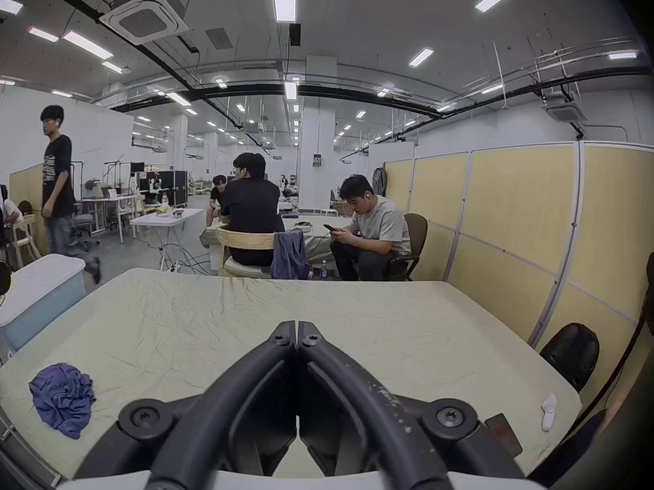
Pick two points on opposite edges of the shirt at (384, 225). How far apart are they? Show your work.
Actual size ≈ 27.8 cm
Opposite edges: (378, 240), (395, 203)
Size in the image = √((395 − 378)² + (240 − 203)²) = 41 px
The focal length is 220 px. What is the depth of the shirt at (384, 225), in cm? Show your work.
Depth = focal length × actual size ÷ size in the image = 220 × 27.8 ÷ 41 = 149.2 cm
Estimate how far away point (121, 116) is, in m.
4.382
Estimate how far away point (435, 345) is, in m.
0.643
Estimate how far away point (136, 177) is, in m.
4.383
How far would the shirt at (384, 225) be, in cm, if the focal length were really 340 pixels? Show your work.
Depth = focal length × actual size ÷ size in the image = 340 × 27.8 ÷ 41 = 230.5 cm
